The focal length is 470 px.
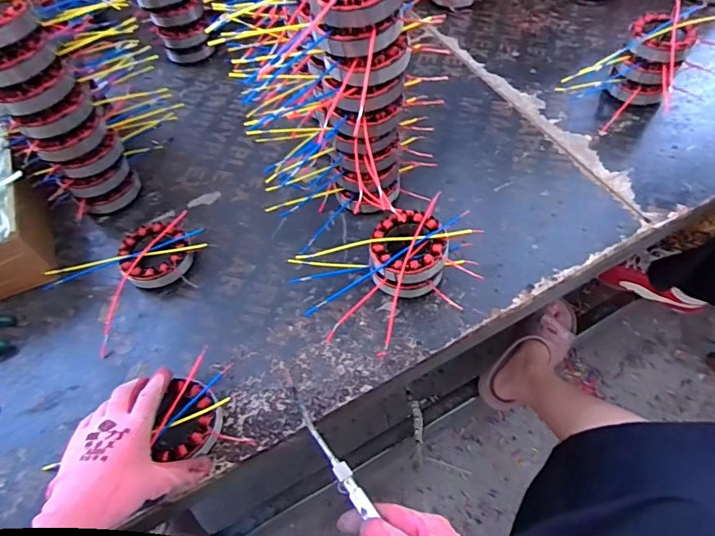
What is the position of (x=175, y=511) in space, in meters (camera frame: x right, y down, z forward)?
(-0.188, 0.253, 0.490)

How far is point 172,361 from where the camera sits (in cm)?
54.4

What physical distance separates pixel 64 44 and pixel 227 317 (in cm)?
37.5

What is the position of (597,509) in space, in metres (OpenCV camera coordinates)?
(0.251, 0.252, 0.480)

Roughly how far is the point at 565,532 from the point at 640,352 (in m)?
0.701

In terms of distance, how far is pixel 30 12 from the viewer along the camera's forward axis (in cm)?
50.2

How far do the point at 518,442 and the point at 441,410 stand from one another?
232mm

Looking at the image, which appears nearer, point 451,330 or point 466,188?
point 451,330

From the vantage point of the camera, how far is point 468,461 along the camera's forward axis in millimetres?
968

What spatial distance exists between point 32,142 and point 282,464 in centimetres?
77.1

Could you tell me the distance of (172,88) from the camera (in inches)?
32.42

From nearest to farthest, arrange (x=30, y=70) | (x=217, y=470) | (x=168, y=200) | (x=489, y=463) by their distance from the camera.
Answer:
(x=217, y=470) → (x=30, y=70) → (x=168, y=200) → (x=489, y=463)

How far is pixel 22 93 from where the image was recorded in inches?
20.75

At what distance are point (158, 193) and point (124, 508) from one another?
435 millimetres

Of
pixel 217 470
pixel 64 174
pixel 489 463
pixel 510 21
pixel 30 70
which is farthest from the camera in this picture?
pixel 489 463

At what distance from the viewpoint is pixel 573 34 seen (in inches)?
31.73

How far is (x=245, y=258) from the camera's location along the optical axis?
60.5cm

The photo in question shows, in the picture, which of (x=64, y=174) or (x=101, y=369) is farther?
(x=64, y=174)

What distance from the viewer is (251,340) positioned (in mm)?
550

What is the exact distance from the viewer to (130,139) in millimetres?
692

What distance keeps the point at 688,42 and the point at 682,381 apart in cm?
71.9

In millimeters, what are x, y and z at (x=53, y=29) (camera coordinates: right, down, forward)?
(-341, -267, 535)
